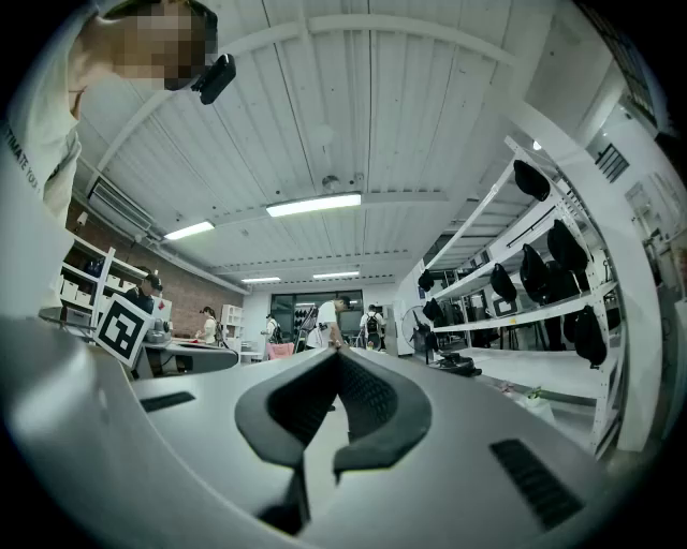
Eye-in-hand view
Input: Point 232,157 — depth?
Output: Looks like 148.6 cm.
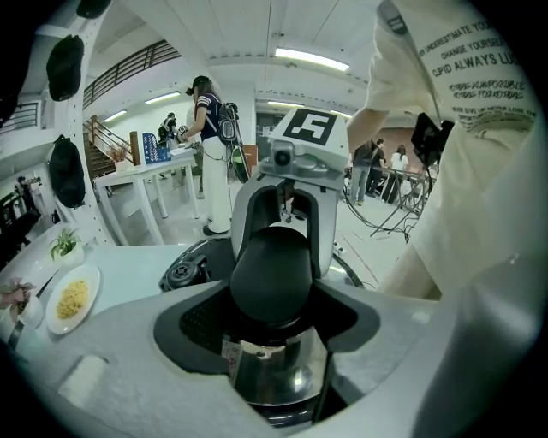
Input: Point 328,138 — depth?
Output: Looks like 11.9 cm.
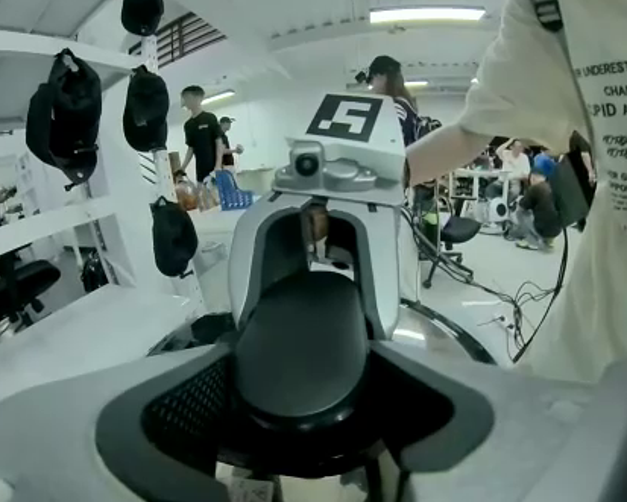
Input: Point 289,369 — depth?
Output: Looks like 9.2 cm.
